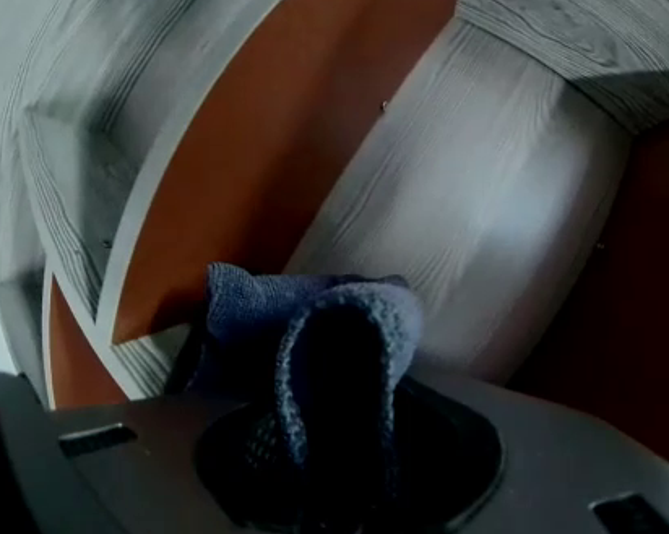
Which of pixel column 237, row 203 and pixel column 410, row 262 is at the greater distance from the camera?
Pixel column 410, row 262.

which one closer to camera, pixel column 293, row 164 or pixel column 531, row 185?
Pixel column 293, row 164.

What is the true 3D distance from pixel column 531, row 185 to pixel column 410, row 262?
4.5in.

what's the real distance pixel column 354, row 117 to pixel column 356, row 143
1.1in.

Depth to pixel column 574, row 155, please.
5.1in.

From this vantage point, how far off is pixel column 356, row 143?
6.6in.

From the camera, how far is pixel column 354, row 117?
5.5in.

